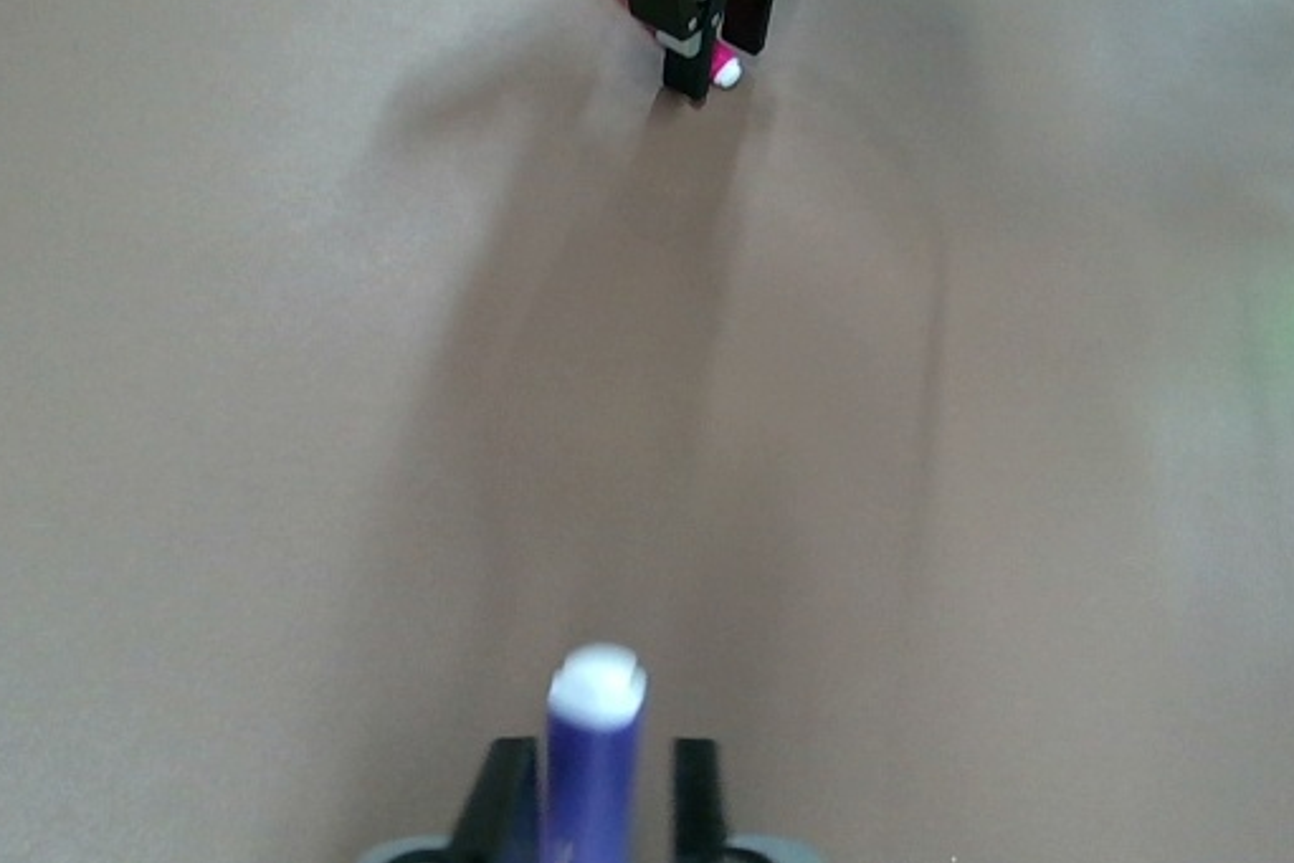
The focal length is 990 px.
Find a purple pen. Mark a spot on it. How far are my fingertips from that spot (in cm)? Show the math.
Where the fingertips would meet: pixel (602, 796), depth: about 16.4 cm
Purple pen: pixel (596, 694), depth: about 14.5 cm
Forward = object depth - fingertip depth = 14.5 - 16.4 = -1.9 cm
Right of the fingertips: about 0.0 cm
Down from the fingertips: about -2.3 cm
Total distance = sqrt(forward^2 + right^2 + down^2) = sqrt((-1.9)^2 + 0.0^2 + (-2.3)^2) = 3.0 cm
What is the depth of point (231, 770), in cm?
27.0
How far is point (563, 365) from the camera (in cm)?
36.7
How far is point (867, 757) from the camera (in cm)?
34.1
